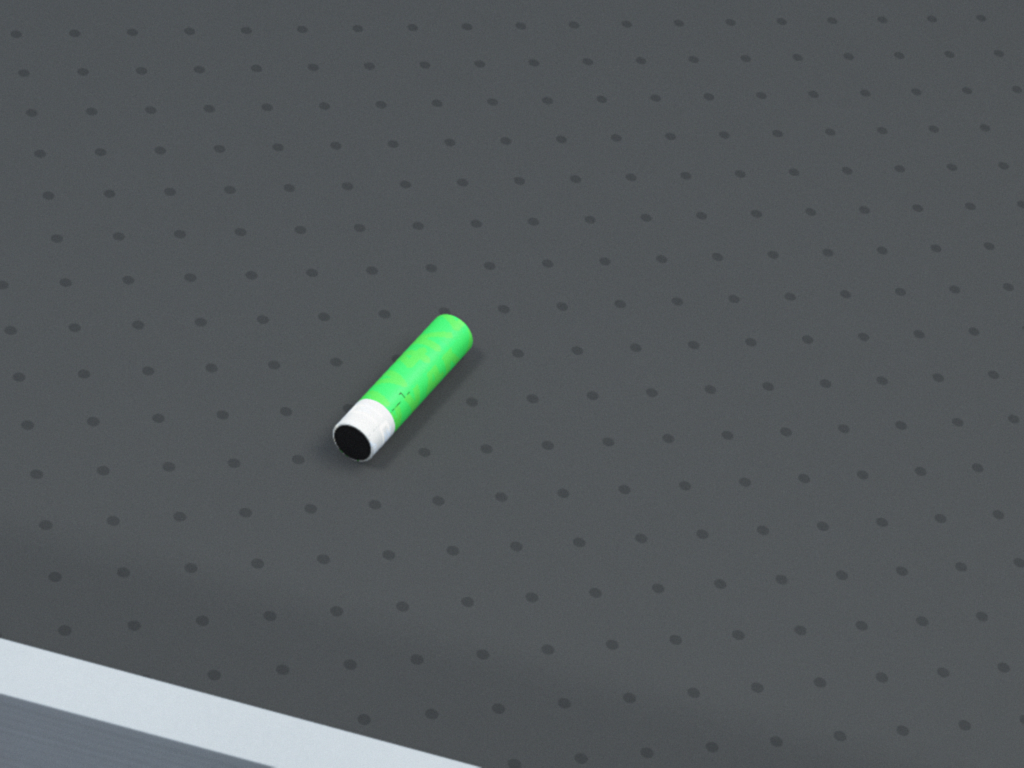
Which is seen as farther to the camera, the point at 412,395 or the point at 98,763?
the point at 412,395

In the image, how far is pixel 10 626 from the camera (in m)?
0.649

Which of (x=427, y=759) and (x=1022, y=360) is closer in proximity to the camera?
(x=427, y=759)

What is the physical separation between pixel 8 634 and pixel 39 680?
288mm

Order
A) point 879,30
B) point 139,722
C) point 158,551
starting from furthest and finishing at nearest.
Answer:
point 879,30 → point 158,551 → point 139,722

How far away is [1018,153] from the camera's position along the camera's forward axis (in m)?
0.813

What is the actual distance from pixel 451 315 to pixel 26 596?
0.123m

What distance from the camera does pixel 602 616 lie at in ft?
2.231

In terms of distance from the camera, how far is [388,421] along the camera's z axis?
696 mm

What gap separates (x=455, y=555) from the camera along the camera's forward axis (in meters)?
0.684

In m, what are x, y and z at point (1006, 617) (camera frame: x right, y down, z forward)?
(0.109, 0.052, 0.701)

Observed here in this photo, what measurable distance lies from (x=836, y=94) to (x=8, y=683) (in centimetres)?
48.7

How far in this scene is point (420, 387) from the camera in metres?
0.706

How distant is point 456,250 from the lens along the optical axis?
2.463 ft

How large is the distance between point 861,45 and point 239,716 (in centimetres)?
49.9

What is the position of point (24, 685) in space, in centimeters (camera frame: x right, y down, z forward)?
(-5.6, 3.5, 36.4)

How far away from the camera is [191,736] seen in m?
0.363
